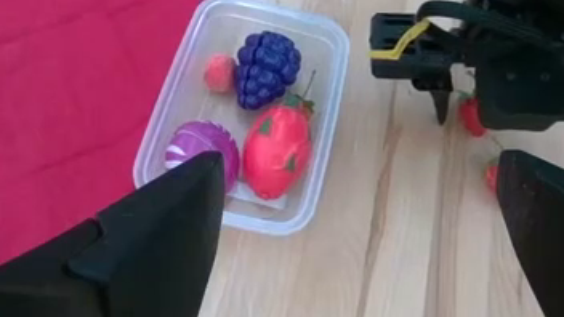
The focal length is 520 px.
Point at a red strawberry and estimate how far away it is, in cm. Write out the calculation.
Pixel: (276, 148)
Opposite edges: (275, 198), (278, 106)
Size in the image = √((278 - 275)² + (198 - 106)²) = 92 px
Real size ≈ 6.4 cm
Depth = focal length × real size / size in the image = 520 × 6.4 / 92 = 36.2 cm
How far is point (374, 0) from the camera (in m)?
0.494
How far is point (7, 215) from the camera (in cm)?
35.2
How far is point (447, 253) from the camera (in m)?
0.390
